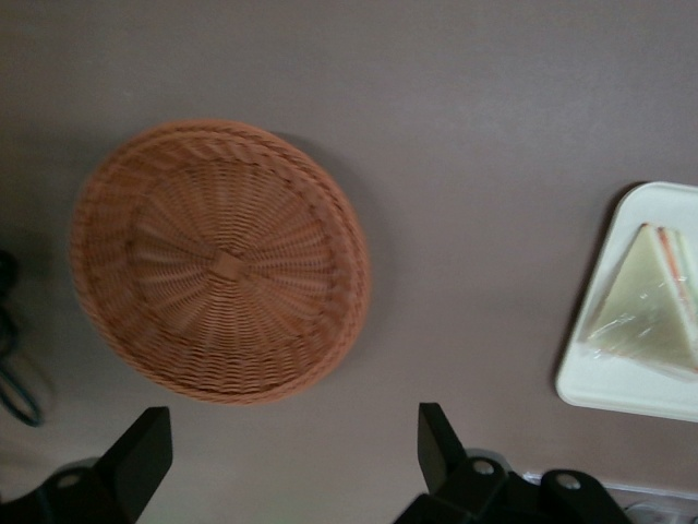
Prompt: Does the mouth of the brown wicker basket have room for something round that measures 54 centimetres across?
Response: no

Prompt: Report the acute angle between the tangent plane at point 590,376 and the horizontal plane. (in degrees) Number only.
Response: 2

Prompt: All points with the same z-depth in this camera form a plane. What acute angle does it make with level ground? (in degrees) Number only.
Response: 18

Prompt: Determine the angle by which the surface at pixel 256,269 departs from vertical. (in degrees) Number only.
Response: 89

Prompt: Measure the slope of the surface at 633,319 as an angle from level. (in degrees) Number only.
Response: 1

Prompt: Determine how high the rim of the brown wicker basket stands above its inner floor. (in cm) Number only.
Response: 4

